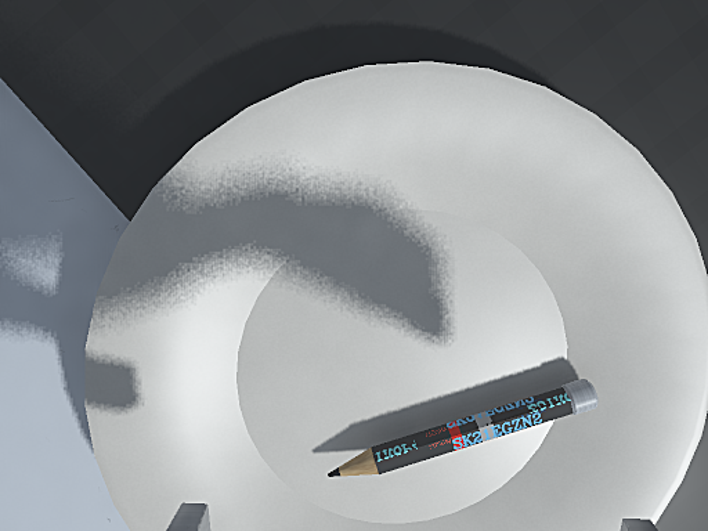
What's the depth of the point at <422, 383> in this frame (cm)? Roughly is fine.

Close to 20 cm.

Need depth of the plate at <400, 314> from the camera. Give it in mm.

It's 190 mm away.

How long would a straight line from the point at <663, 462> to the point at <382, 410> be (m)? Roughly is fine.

0.09 m

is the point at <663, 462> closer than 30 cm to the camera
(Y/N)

Y

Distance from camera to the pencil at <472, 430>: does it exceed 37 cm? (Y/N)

N

